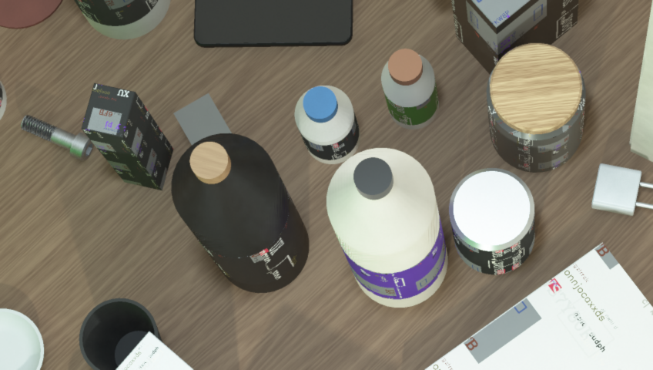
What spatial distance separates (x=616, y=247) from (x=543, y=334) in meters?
0.113

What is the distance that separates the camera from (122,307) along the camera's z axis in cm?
178.3

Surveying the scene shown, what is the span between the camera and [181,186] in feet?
5.306

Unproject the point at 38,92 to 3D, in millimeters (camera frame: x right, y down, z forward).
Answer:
(-275, -88, 1921)

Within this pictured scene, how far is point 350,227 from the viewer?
1599 millimetres

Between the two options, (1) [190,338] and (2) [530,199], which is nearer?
(2) [530,199]

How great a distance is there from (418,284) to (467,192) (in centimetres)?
9.3

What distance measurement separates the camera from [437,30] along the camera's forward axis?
1.896 metres

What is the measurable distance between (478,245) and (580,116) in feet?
0.474

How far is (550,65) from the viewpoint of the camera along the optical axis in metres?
1.733

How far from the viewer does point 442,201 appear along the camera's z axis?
73.00 inches

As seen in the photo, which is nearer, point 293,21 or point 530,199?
point 530,199

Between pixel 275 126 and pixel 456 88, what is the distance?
0.174 meters

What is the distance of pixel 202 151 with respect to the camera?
1.564 metres

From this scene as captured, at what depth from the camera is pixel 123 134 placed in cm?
170.6

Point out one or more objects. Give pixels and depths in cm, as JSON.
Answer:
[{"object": "bottle", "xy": [389, 226], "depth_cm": 158.6}, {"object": "cup", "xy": [114, 332], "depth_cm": 182.9}]

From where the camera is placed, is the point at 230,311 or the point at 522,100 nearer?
the point at 522,100

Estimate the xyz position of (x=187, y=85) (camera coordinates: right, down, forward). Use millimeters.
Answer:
(-132, -95, 1908)
